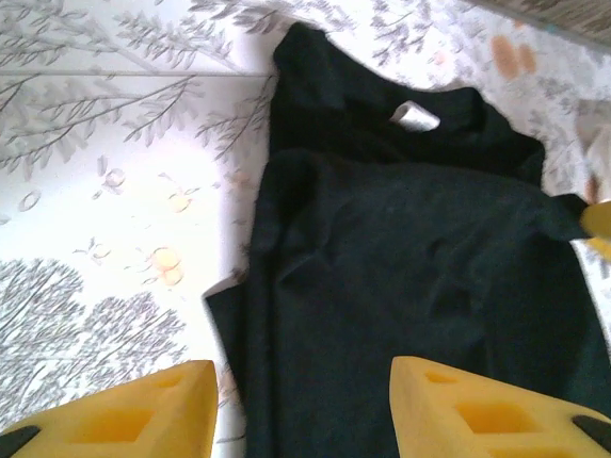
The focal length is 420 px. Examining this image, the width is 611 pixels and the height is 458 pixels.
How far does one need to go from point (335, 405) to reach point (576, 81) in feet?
1.417

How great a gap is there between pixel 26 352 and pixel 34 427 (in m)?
0.092

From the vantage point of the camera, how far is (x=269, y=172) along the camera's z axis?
0.590ft

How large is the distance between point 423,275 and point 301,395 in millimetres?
96

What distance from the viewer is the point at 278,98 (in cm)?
20.1

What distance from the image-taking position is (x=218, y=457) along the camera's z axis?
6.73 inches

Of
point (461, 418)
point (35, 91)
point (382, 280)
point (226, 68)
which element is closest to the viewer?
point (461, 418)

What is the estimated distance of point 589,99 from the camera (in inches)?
17.68

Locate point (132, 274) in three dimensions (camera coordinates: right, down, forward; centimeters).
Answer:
(-6.7, 1.8, 16.0)

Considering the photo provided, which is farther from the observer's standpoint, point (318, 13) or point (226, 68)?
point (318, 13)

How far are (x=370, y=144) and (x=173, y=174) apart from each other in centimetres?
10.8

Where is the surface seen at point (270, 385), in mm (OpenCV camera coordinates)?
(-15, 66, 177)

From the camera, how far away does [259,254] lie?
0.177m

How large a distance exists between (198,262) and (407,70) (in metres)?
0.192

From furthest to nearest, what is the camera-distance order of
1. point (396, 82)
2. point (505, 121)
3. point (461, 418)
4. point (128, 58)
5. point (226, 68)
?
point (505, 121), point (396, 82), point (226, 68), point (128, 58), point (461, 418)

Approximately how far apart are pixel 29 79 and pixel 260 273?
11.4 centimetres

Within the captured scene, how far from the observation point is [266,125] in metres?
0.205

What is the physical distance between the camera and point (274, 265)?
17.8 centimetres

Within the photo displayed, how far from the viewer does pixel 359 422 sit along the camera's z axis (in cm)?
20.8

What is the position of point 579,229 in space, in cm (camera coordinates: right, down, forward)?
(17.6, 0.0, 26.7)

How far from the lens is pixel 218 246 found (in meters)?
0.182

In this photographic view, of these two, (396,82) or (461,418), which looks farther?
(396,82)

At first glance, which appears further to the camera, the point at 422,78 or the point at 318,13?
the point at 422,78
